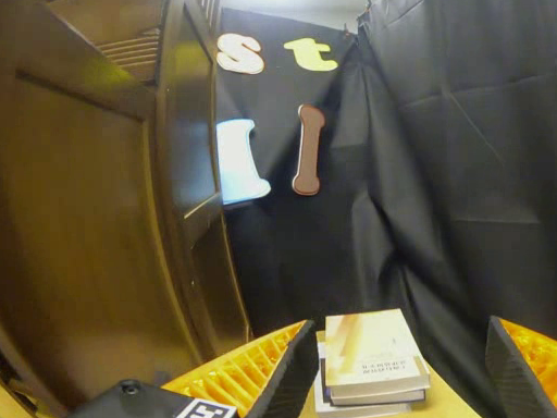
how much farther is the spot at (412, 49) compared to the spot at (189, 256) ~59.0 cm
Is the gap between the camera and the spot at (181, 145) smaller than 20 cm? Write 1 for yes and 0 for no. 0
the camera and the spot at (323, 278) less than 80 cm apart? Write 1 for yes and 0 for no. 0
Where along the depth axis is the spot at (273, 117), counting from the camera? ~107.2 cm
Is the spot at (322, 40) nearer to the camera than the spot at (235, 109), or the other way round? the spot at (235, 109)
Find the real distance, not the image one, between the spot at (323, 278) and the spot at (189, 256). ~81.5 cm
